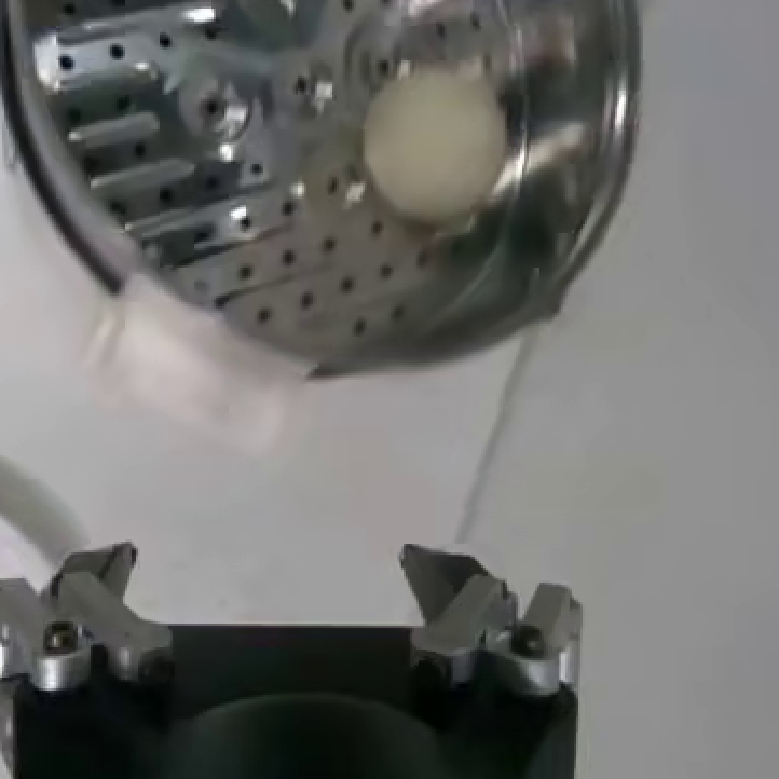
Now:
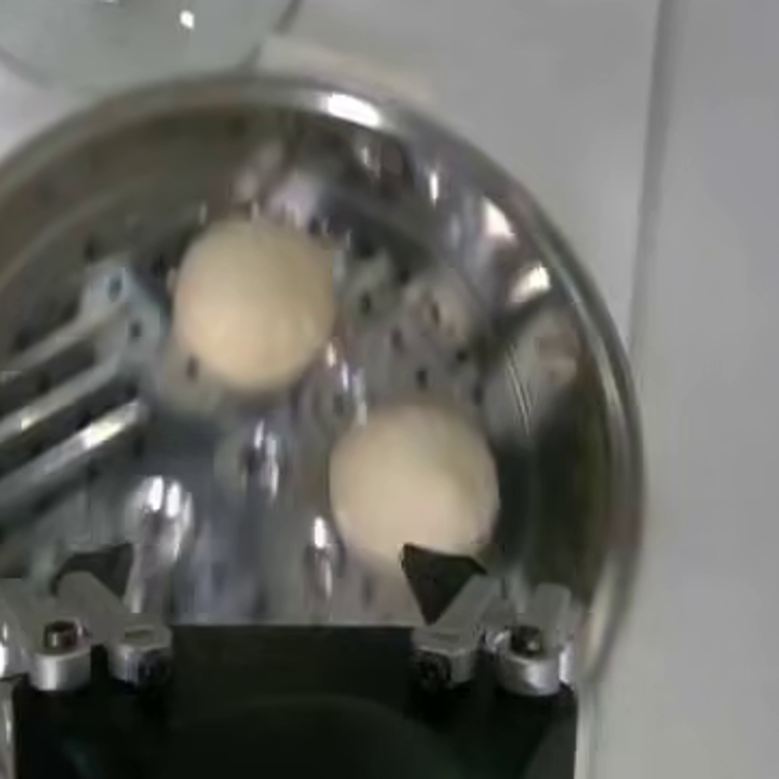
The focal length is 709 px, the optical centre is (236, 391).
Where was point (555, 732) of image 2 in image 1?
on the gripper
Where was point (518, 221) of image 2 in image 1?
out of view
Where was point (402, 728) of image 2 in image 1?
on the gripper
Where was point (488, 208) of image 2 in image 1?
out of view
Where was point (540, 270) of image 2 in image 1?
out of view
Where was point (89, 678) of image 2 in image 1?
on the gripper
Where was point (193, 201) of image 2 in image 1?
out of view
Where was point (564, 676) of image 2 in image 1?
on the gripper
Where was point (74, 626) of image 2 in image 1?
on the gripper
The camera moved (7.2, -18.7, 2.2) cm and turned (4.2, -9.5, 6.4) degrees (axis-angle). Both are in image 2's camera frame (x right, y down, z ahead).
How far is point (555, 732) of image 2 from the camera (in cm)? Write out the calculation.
Match in image 1: it moves with the camera, so can't triangulate
Estimated depth ≈ 13.7 cm
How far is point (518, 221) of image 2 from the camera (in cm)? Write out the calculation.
Match in image 1: out of view, so can't triangulate
Estimated depth ≈ 29.1 cm
